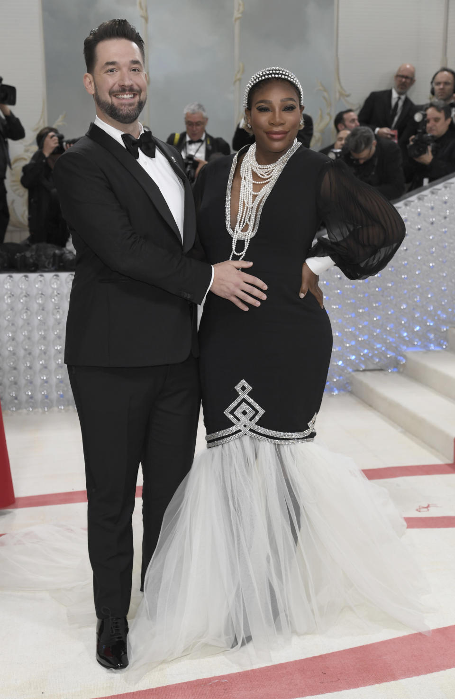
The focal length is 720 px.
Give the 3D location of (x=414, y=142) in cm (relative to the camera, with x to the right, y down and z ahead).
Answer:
(136, -150, 523)

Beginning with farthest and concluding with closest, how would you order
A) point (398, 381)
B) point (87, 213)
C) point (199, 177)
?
point (398, 381) → point (199, 177) → point (87, 213)

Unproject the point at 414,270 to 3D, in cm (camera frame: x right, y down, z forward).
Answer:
(129, -55, 500)

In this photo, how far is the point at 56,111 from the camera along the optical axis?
24.2ft

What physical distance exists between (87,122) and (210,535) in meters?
6.33

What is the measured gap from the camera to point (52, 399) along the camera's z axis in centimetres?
485

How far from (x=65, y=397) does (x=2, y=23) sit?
438cm

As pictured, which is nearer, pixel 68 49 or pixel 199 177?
pixel 199 177

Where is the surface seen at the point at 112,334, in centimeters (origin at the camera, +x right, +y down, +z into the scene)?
(-30, -4, 187)

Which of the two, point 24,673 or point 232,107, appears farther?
point 232,107

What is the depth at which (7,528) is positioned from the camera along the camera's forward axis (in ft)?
9.89

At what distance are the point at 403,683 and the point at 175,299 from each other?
118cm

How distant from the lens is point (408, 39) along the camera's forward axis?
780cm

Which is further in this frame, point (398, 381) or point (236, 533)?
point (398, 381)

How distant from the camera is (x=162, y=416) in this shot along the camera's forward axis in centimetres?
204

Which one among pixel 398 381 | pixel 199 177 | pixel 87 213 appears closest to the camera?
pixel 87 213

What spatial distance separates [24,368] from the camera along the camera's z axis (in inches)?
188

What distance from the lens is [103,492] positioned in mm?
1975

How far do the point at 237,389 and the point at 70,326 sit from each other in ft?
1.60

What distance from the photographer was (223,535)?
79.7 inches

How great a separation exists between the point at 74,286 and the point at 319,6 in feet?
21.9

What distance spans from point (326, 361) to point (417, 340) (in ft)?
10.5

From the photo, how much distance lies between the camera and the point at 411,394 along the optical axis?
4.50 metres
